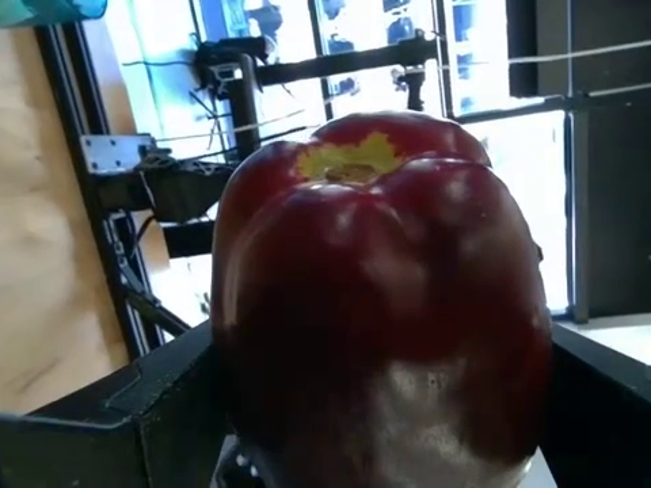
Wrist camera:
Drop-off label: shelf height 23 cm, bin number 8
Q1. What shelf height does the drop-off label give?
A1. 23 cm

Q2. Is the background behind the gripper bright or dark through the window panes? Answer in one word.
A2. Bright

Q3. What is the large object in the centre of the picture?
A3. A dark red apple or similar fruit

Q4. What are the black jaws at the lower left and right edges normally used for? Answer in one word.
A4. Gripping

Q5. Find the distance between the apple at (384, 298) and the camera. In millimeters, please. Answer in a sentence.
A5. The apple at (384, 298) has a depth from the camera of 68 mm.

